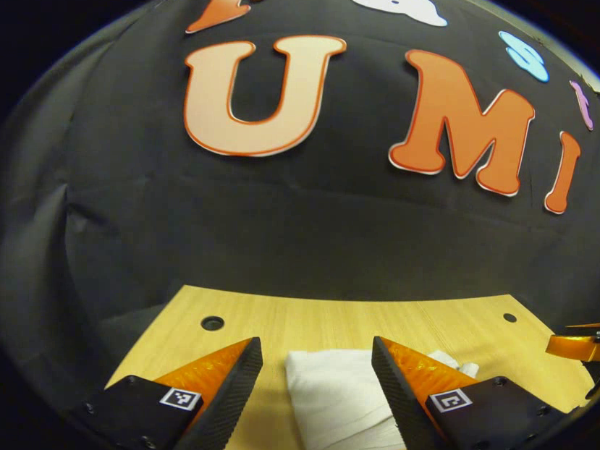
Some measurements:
(1) Camera distance of pixel (160, 392)?
Solution: ~6.6 centimeters
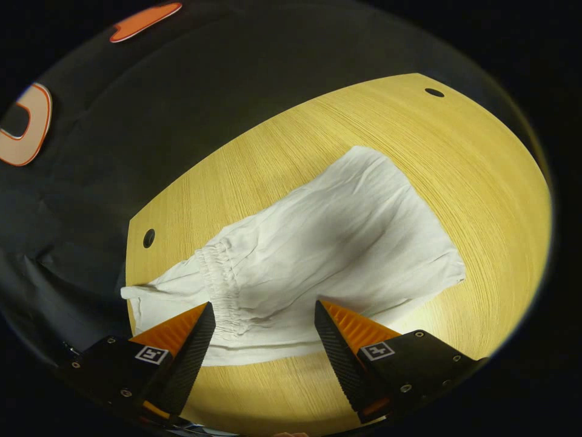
(2) Camera distance of the trousers near (331, 249)?
Solution: ~19.9 centimeters
